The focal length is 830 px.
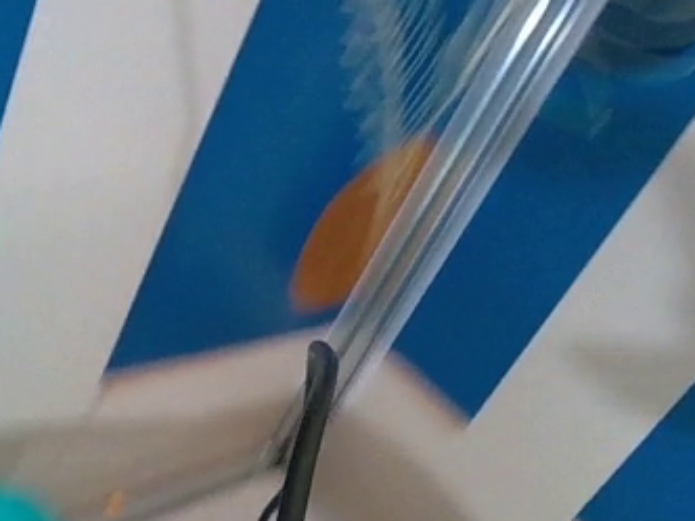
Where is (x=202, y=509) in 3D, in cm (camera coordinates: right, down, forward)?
(-11.9, 20.4, 65.5)

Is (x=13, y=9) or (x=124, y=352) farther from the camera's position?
(x=124, y=352)

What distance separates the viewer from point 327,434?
0.787 metres

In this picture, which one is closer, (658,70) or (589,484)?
(658,70)

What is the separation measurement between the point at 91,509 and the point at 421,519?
29.5 cm

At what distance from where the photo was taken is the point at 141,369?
1.816 ft

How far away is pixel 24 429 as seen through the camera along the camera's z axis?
0.499 m

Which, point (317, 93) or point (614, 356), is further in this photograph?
point (614, 356)

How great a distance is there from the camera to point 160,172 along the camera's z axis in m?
0.449

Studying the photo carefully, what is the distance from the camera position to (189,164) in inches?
18.21

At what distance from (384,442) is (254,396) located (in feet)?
0.435

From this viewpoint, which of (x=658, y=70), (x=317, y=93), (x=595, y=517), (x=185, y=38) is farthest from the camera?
(x=595, y=517)

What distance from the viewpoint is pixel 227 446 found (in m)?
0.729

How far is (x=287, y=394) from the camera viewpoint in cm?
75.1

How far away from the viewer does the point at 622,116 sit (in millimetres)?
616

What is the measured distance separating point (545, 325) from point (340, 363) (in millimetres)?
189

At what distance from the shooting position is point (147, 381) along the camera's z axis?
56.7 centimetres

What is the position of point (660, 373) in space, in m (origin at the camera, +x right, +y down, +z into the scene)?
(0.225, 0.082, 0.611)

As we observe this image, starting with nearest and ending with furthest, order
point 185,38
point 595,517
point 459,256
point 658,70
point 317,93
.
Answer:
point 185,38, point 317,93, point 658,70, point 595,517, point 459,256

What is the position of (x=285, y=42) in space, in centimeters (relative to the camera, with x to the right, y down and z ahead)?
(-3.5, -11.9, 45.8)

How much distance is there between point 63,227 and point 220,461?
365 millimetres

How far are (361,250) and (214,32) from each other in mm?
293

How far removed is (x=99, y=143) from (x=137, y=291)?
12.2cm
